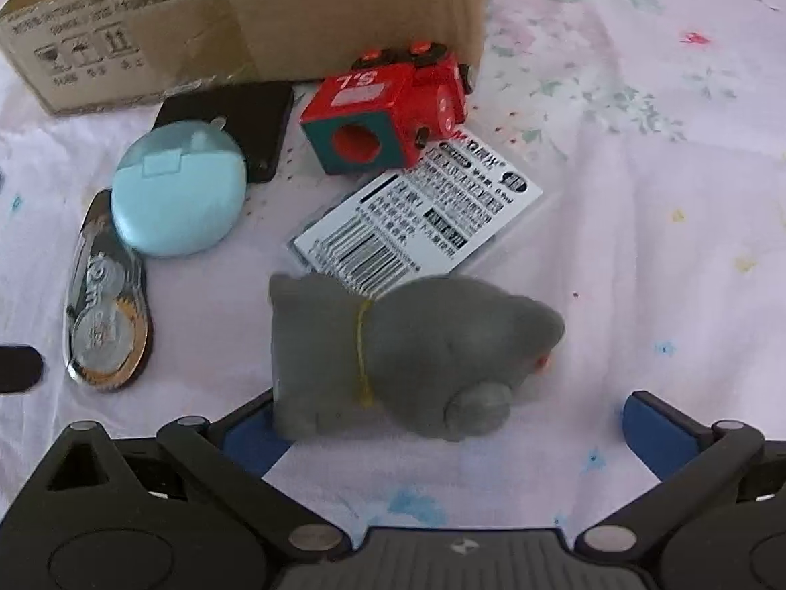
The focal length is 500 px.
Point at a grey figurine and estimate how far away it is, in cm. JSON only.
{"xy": [408, 361], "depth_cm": 11.6}
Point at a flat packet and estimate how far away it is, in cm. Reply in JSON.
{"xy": [421, 213], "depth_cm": 16.8}
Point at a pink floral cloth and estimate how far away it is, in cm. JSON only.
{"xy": [716, 193], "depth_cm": 18.7}
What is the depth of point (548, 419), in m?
0.149
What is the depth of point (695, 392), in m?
0.153
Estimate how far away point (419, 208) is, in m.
0.169
